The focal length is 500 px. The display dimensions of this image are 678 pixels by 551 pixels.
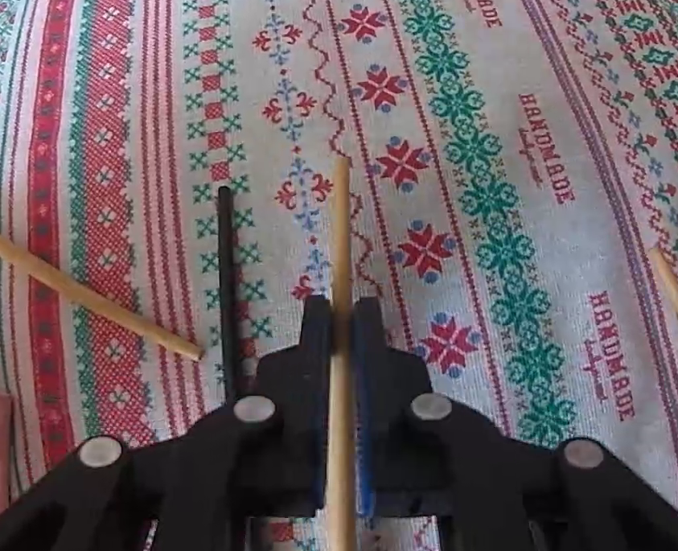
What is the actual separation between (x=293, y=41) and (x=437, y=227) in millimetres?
82

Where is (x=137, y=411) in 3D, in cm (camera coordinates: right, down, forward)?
(-6.0, 4.3, 13.7)

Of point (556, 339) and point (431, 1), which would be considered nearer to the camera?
point (556, 339)

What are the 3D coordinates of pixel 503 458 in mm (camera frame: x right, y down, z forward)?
(24, 28, 68)

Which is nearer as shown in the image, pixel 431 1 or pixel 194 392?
pixel 194 392

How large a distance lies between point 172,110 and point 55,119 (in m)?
0.051

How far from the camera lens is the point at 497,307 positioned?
0.138m

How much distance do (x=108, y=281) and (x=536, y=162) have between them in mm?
142

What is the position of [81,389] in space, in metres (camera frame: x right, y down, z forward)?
(-0.080, 0.039, 0.139)

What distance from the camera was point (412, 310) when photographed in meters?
0.141

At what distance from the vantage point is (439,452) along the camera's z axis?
73 mm

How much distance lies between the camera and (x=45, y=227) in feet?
0.494

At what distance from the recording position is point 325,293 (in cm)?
14.2

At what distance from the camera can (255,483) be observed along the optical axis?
2.74 inches

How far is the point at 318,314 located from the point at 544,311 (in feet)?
0.232

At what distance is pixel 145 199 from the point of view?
0.150 metres

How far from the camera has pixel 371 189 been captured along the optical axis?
14.8cm

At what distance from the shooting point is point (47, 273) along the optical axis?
0.467ft

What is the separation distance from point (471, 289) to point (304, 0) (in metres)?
0.119

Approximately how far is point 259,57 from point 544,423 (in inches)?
5.93
